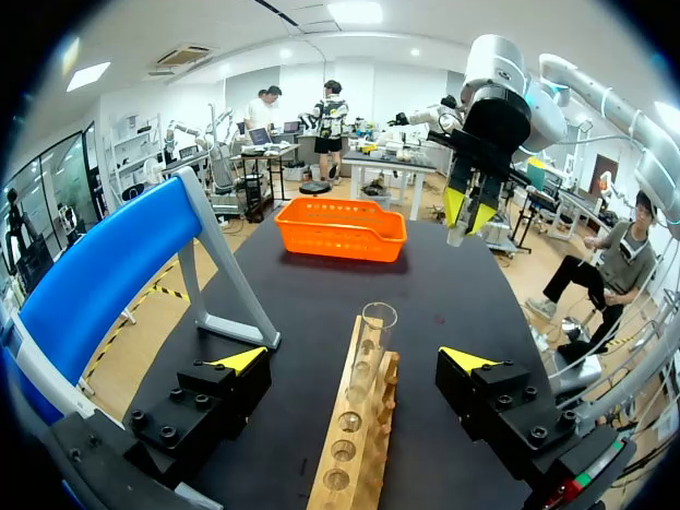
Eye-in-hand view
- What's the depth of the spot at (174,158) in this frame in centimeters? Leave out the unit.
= 371
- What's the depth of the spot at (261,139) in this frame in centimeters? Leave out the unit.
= 218
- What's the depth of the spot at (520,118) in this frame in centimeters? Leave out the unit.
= 14
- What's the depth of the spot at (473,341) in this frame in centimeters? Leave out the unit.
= 33
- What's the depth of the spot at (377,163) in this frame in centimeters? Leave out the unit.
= 154
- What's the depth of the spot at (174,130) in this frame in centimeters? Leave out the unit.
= 180
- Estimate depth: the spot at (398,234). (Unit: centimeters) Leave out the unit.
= 56
